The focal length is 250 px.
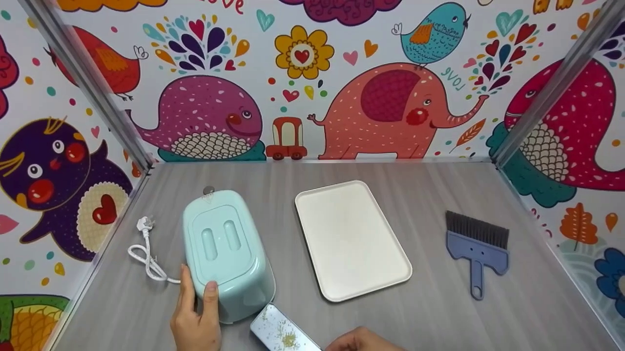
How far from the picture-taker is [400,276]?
57.8 centimetres

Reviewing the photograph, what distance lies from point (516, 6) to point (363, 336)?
2.465 feet

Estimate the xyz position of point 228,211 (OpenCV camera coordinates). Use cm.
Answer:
(-17.0, 8.0, 51.2)

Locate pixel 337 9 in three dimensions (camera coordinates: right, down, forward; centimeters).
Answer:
(5.3, -35.2, 55.3)

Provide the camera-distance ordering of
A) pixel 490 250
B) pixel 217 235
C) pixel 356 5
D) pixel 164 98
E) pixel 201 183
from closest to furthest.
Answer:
pixel 217 235 → pixel 356 5 → pixel 490 250 → pixel 164 98 → pixel 201 183

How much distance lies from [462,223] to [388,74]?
44.0 centimetres

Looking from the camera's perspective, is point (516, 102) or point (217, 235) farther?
point (516, 102)

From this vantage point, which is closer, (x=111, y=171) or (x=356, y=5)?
(x=356, y=5)

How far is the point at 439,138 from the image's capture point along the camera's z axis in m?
0.829

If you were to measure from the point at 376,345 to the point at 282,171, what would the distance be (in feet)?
1.707

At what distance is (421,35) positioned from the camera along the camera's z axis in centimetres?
59.4

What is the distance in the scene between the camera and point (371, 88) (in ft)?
2.270

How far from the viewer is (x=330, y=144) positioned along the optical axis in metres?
0.830

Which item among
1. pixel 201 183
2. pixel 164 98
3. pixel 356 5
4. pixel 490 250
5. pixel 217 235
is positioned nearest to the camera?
pixel 217 235

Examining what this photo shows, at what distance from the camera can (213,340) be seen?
0.381 m

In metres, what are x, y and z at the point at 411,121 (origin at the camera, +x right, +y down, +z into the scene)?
(0.301, -0.151, 0.776)

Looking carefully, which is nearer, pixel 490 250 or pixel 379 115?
pixel 490 250

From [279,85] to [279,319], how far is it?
21.67 inches

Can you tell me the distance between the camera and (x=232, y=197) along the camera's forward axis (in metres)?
0.536

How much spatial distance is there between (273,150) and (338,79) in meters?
0.315

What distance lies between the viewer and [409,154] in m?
0.878

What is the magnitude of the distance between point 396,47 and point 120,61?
0.670m

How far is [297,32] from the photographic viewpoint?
0.585 metres
